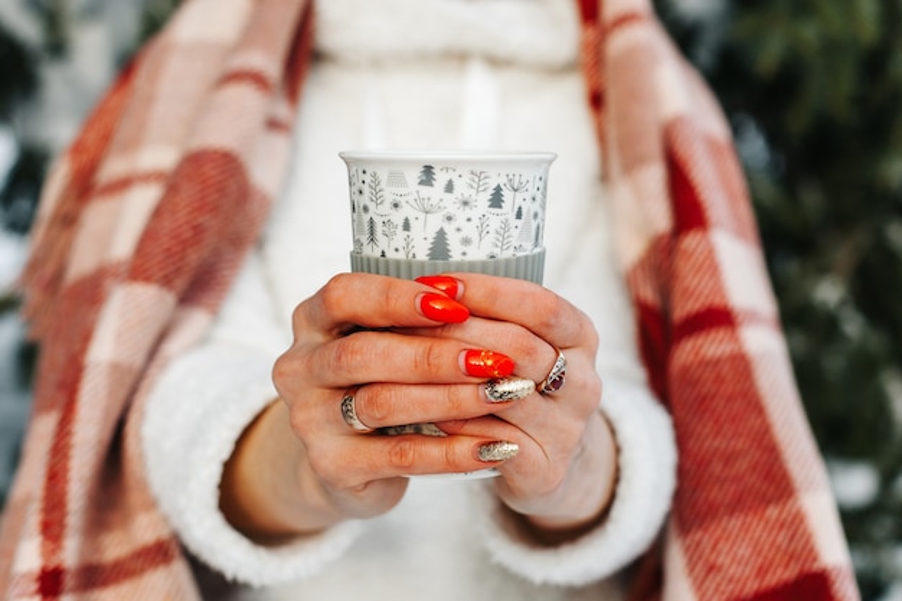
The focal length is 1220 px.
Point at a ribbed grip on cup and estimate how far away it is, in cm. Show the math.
Location: (445, 267)
Edge pixels: (350, 265), (543, 267)
Span in the image = sqrt((543 - 350)**2 + (267 - 265)**2) = 193 px
Actual span ~ 8.4 cm
Distance from the camera = focal length * actual span / span in the image = 1220 * 8.4 / 193 = 53.1 cm
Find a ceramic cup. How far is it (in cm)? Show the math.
Location: (448, 212)
Edge pixels: (350, 209), (543, 215)
Span in the image = sqrt((543 - 350)**2 + (215 - 209)**2) = 193 px
Actual span ~ 8.1 cm
Distance from the camera = focal length * actual span / span in the image = 1220 * 8.1 / 193 = 51.2 cm
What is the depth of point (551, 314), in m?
0.541
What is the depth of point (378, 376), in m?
0.533
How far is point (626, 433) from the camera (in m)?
0.728
